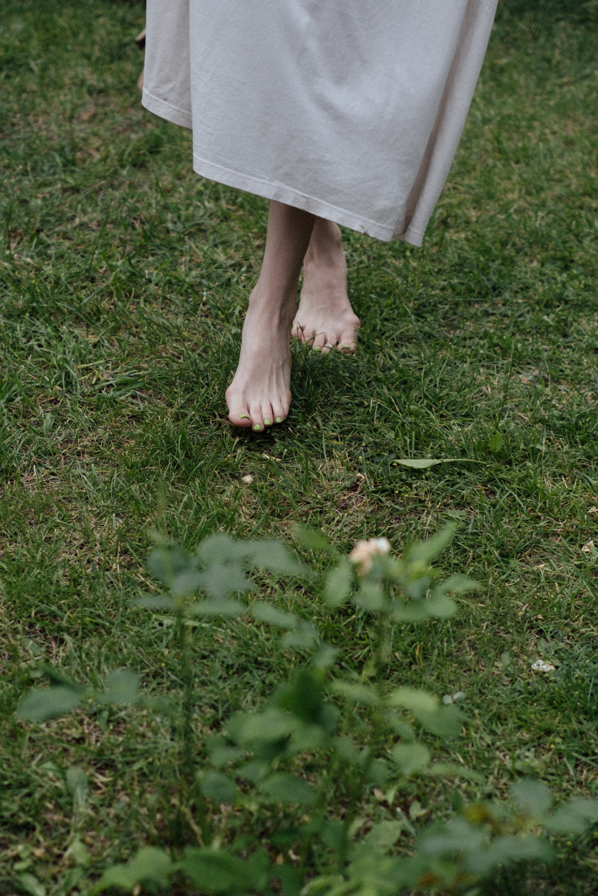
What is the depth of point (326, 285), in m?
1.907
